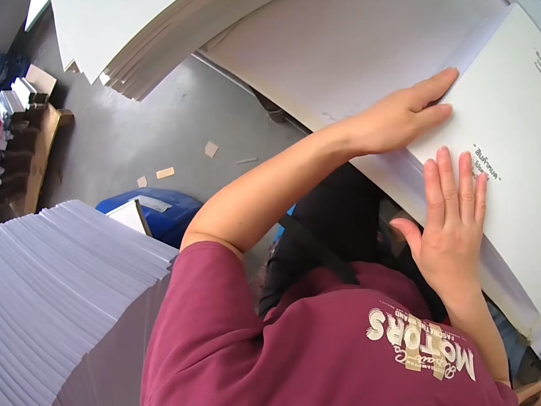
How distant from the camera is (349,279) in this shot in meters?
0.382

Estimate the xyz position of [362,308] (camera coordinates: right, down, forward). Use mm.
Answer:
(84, 98, 225)

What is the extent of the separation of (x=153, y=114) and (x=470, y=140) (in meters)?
1.219

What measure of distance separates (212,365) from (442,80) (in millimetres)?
330

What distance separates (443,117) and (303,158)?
15.1cm

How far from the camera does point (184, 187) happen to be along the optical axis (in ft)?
3.786

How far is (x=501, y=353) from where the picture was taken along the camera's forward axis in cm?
23.3

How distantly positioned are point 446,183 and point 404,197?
4.31 inches

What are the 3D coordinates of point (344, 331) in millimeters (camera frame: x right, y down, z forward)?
(59, 106, 196)

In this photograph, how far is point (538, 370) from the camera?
133.6cm

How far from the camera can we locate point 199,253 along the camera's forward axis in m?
0.262

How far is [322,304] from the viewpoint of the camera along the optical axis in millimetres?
230

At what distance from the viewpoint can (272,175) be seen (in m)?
0.275

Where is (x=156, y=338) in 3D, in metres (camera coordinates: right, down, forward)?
(-0.097, 0.103, 0.183)

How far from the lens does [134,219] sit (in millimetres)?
616

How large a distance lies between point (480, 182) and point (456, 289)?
5.12 inches

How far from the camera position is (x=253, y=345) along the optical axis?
176 millimetres
